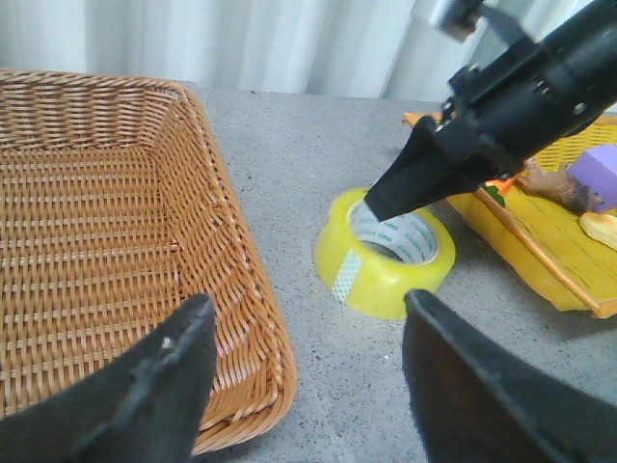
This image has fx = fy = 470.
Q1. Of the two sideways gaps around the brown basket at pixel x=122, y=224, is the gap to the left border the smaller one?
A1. yes

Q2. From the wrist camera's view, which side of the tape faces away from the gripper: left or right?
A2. right

